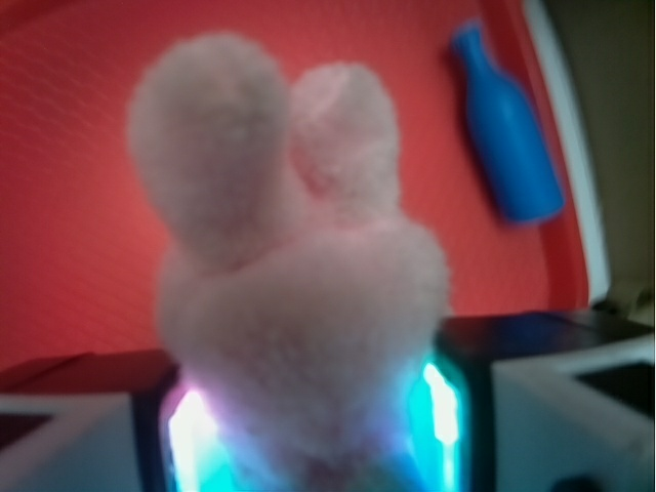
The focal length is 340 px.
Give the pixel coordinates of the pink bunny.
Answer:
[297,265]

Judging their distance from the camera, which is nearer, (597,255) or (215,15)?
(215,15)

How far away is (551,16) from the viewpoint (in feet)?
0.654

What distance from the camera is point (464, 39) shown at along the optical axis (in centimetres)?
18.4

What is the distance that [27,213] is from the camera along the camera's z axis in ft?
0.540

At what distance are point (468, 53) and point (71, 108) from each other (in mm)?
218

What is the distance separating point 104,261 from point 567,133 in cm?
28.9

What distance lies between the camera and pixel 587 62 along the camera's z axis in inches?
7.98

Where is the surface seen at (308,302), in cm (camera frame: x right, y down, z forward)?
(-0.1, 0.9, 6.2)

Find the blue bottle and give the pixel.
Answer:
(507, 128)

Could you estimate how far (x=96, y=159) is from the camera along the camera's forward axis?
0.553 ft

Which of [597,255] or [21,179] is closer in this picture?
[21,179]

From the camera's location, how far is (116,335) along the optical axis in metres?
0.175

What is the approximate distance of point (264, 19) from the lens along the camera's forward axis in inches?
6.90

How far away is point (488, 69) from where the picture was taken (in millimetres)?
181

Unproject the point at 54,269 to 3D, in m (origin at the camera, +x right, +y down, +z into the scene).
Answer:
(-0.134, 0.010, 0.168)

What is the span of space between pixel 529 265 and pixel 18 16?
13.00 inches

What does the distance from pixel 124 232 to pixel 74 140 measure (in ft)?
0.177
